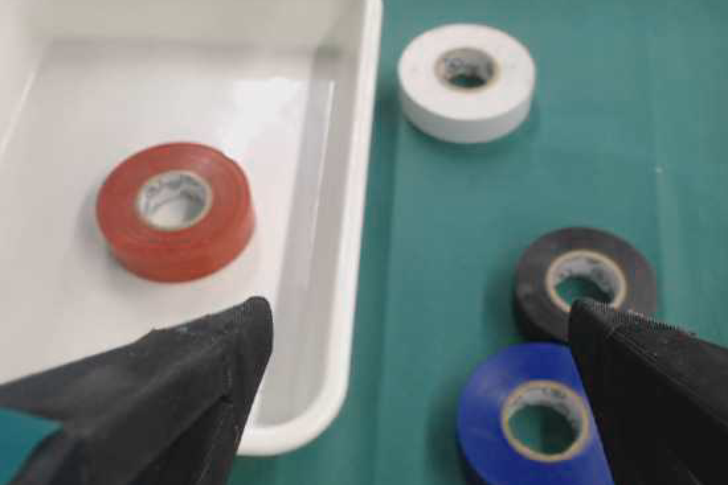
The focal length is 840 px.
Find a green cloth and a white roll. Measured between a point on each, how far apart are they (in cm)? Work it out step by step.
Green cloth: pixel (686, 124), depth ≈ 47.6 cm
White roll: pixel (466, 73), depth ≈ 49.2 cm
Offset across the image ≈ 12.8 cm
Depth offset = 49.2 − 47.6 = 1.6 cm
Total distance = √(offset across the image² + depth offset²) = √(12.8² + 1.6²) = 12.9 cm
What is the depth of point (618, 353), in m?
0.136
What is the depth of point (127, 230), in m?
0.399
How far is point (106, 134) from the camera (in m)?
0.461
